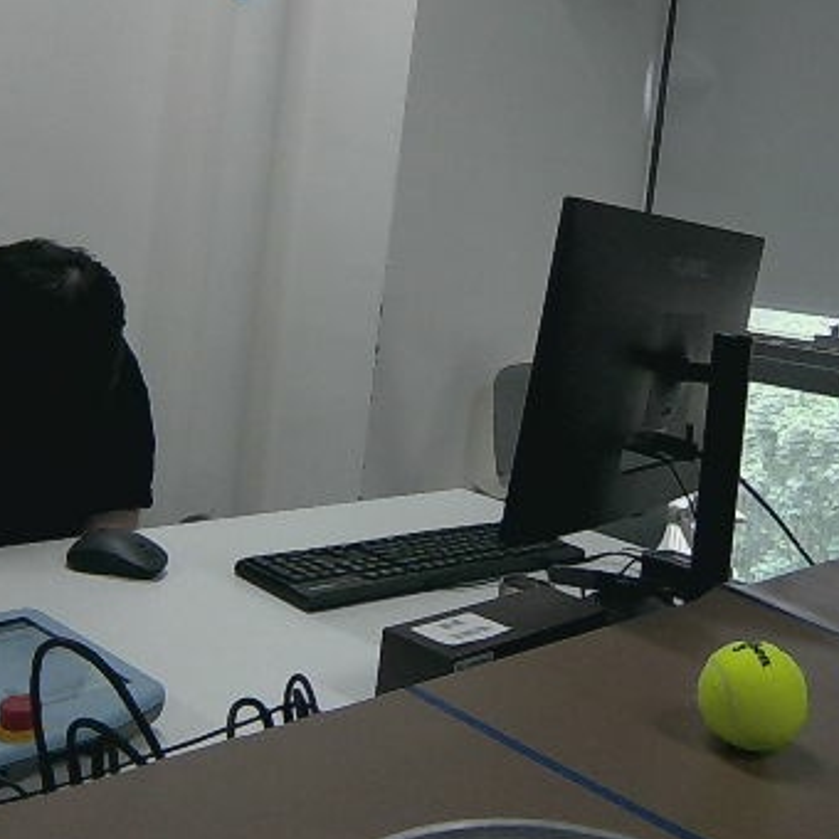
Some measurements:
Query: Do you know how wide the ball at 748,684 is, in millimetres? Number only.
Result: 66
